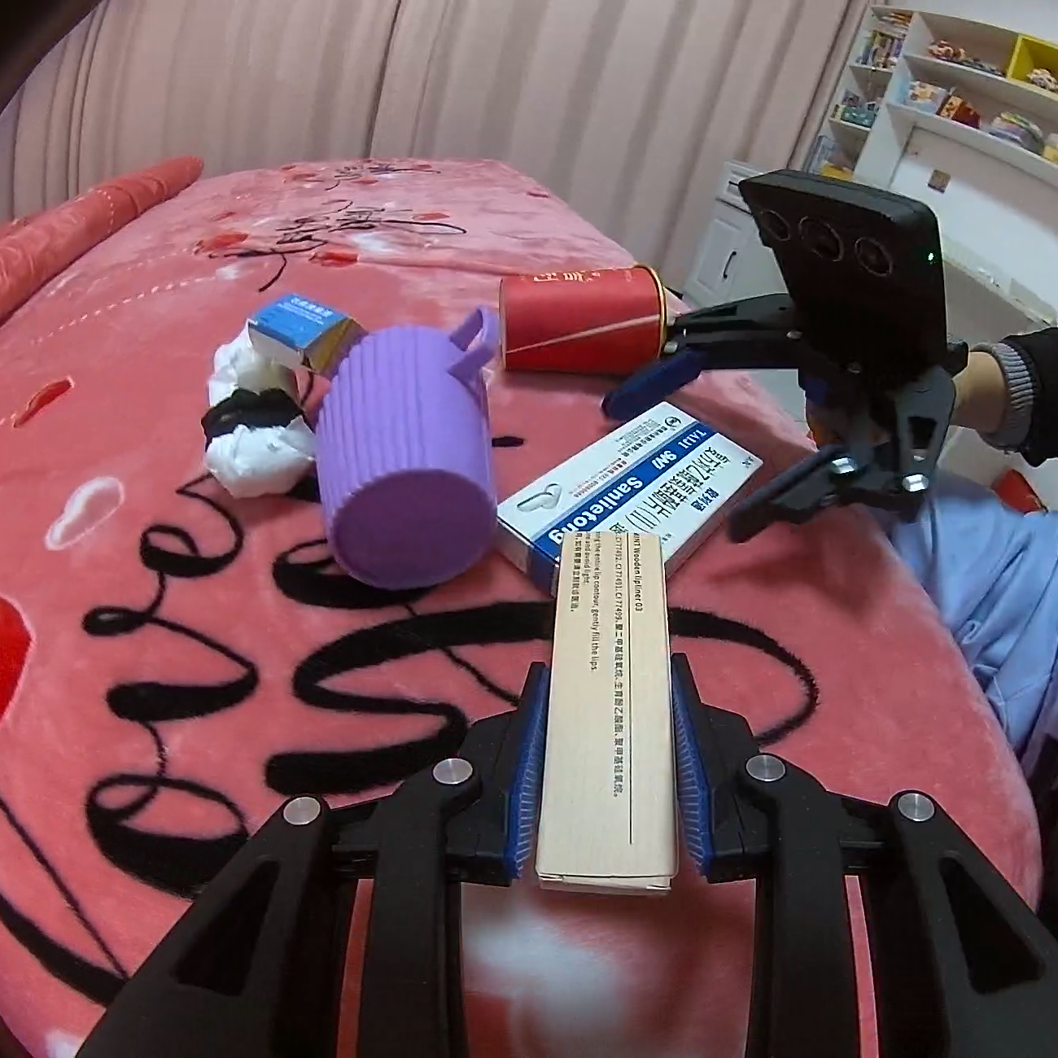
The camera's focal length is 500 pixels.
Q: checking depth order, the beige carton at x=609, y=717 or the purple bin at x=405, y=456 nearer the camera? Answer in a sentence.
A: From the camera's viewpoint, the closer of the beige carton at x=609, y=717 and the purple bin at x=405, y=456 is the beige carton.
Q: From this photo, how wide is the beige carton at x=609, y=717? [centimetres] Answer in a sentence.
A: To fit around the beige carton at x=609, y=717, the fingers should spread 2.6 centimetres.
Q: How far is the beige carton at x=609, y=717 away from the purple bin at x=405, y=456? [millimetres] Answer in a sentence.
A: The beige carton at x=609, y=717 and the purple bin at x=405, y=456 are 86 millimetres apart.
